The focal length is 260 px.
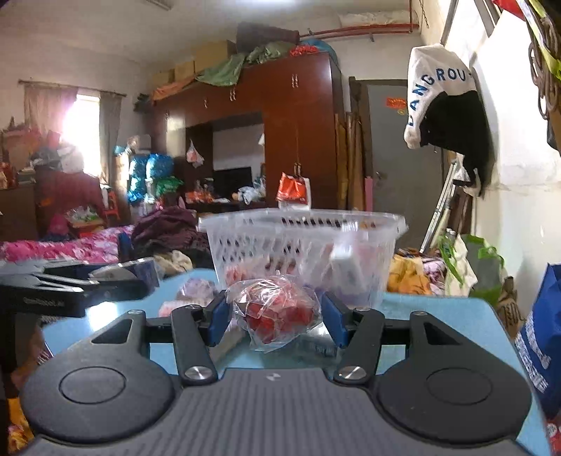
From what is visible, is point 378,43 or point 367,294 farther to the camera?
point 378,43

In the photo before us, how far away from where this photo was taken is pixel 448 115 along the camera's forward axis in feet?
3.21

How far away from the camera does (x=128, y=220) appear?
10.441 feet

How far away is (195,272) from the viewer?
1.793 feet

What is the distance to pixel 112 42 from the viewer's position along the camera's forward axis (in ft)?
7.77

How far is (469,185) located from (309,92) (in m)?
1.84

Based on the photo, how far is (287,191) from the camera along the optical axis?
8.343 ft

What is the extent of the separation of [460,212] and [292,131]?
1.75 m

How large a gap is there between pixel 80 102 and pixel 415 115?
390.8 cm

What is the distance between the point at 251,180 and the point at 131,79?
2734mm

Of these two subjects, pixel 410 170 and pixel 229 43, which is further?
pixel 229 43

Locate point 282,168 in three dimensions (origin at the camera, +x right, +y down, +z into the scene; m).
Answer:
(0.049, -0.667, 2.599)

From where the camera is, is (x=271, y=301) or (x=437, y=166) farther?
(x=437, y=166)

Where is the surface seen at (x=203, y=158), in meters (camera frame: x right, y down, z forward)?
(-1.013, -1.036, 3.367)

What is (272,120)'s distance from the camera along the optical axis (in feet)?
8.39

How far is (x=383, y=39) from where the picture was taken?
7.514 ft

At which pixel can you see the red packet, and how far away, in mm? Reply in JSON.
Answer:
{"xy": [277, 310], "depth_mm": 118}

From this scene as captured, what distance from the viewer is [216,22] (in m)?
2.48
